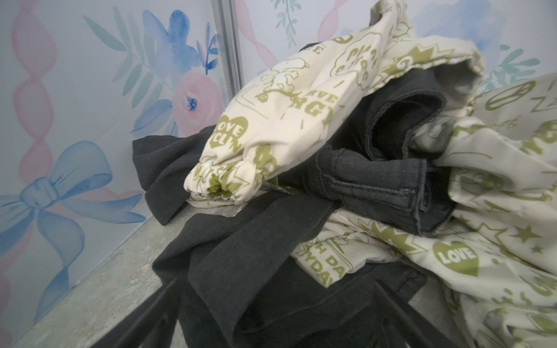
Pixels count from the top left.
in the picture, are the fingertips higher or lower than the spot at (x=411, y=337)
In the picture, the fingertips appear higher than the spot at (x=411, y=337).
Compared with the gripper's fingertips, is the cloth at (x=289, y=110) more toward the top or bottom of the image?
The cloth at (x=289, y=110) is closer to the top edge than the gripper's fingertips.
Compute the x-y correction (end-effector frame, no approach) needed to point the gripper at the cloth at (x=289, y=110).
Move 1.1 centimeters right and 6.8 centimeters up to align with the cloth at (x=289, y=110).
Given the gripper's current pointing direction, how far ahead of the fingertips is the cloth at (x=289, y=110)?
Close to 6.7 centimeters.
